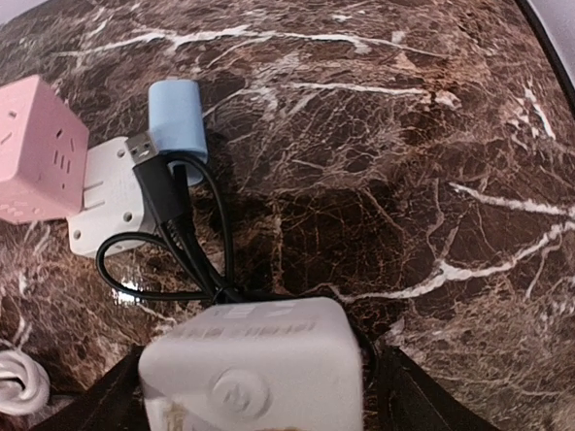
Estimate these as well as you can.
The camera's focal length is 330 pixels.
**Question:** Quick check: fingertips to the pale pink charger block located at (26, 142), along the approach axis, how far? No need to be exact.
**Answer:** That'd be 0.06m.

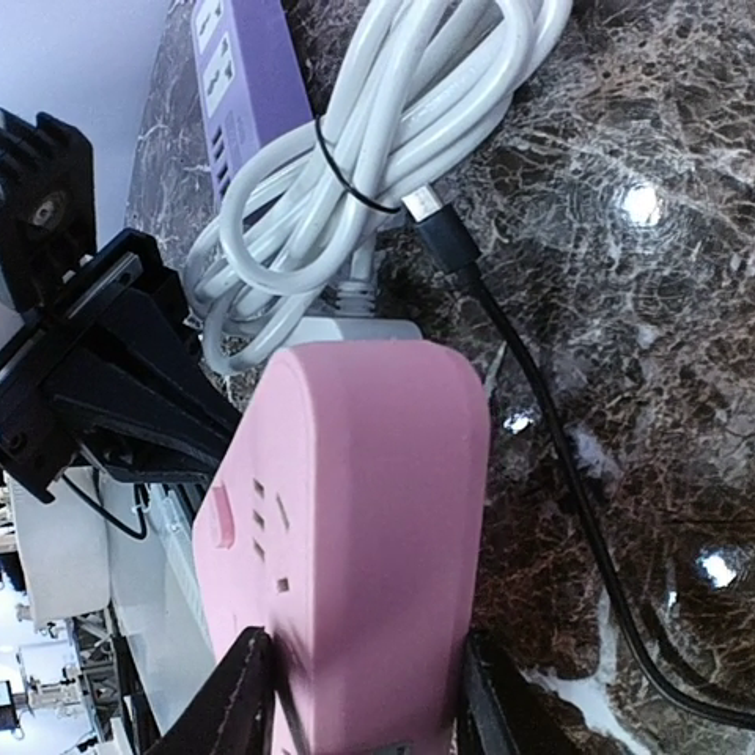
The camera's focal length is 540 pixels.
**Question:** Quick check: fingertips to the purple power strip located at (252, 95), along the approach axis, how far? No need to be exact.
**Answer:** That'd be 0.17m.

